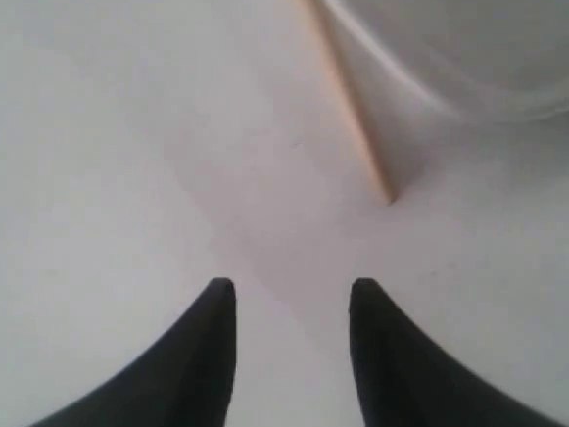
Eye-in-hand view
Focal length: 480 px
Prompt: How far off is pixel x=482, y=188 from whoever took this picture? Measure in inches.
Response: ~5.8 inches

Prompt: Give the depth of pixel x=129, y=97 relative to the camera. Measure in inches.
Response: ~5.7 inches

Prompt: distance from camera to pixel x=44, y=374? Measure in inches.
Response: ~6.2 inches

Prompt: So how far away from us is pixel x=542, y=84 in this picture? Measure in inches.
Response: ~5.5 inches

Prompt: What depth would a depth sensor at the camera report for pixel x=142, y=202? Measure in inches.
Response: ~5.9 inches

